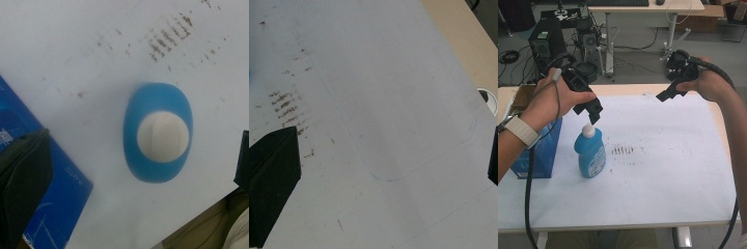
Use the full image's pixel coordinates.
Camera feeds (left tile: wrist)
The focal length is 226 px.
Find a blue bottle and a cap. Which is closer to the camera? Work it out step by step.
Blue bottle: pixel (145, 171), depth ≈ 16.9 cm
Cap: pixel (163, 136), depth ≈ 13.8 cm
Depths: 13.8 < 16.9
Closer: cap
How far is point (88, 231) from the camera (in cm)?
36.2
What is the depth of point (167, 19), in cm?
30.7
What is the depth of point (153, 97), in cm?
17.0
